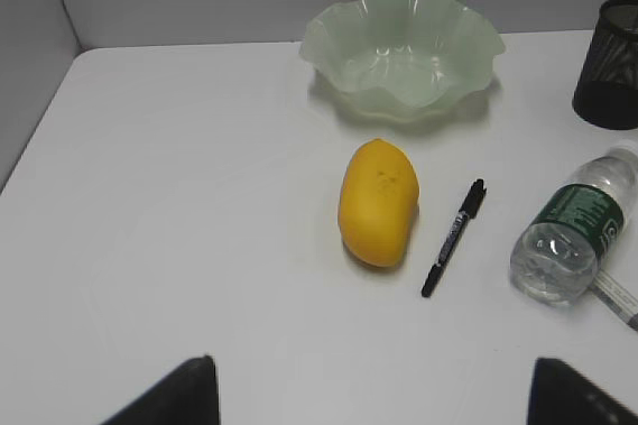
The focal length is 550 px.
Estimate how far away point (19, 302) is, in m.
0.432
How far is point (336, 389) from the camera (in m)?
0.381
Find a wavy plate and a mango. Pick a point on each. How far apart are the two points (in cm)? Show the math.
Wavy plate: pixel (404, 57), depth ~ 65.8 cm
Mango: pixel (380, 202), depth ~ 43.1 cm
Difference in the image plane ~ 19.5 cm
Depth difference = 65.8 - 43.1 = 22.7 cm
Straight-line distance = sqrt(difference in the image plane**2 + depth difference**2) = sqrt(19.5**2 + 22.7**2) = 29.9 cm
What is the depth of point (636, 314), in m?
0.408
